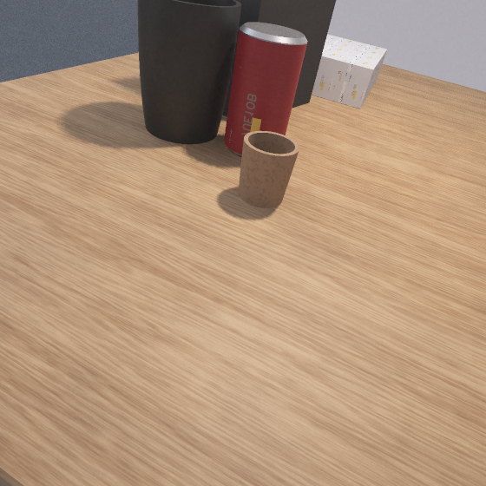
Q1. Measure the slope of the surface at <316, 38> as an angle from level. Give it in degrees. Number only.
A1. 90

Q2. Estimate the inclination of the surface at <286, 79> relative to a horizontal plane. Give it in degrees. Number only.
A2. 90

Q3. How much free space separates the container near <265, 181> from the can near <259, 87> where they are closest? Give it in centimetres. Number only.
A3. 4.3

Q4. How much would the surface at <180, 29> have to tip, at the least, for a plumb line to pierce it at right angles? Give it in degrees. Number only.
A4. 89

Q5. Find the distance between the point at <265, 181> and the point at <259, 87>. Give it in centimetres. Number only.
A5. 10.4

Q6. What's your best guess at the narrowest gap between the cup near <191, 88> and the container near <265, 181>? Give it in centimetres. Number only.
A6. 8.3

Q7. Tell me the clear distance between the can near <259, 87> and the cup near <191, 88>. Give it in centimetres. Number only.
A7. 0.5

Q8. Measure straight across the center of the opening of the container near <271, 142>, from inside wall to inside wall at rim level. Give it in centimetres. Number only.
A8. 4.1

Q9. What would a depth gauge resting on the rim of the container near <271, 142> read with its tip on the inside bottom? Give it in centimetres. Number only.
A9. 5.0

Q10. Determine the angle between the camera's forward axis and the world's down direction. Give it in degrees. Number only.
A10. 52

